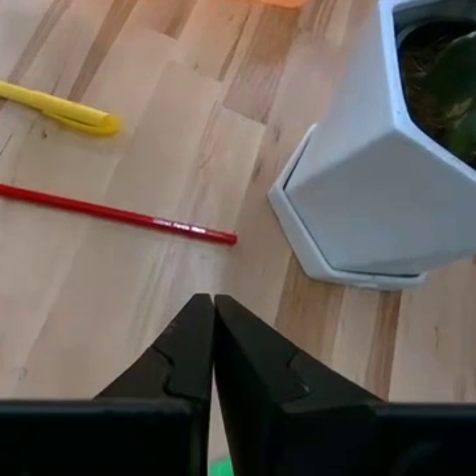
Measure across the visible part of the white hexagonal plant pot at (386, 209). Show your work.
Physical span: about 11.6 cm
Edge pixels: (354, 52), (465, 256)
Span in the image = sqrt((465 - 354)^2 + (256 - 52)^2) = 232 px
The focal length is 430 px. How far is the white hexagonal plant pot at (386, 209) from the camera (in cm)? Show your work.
Depth = focal length * physical span / span in the image = 430 * 11.6 / 232 = 21.5 cm
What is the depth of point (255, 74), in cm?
35.0
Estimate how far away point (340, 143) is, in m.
0.219
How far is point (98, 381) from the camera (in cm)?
24.2
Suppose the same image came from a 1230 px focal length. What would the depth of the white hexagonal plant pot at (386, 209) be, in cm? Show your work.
Depth = focal length * physical span / span in the image = 1230 * 11.6 / 232 = 61.5 cm
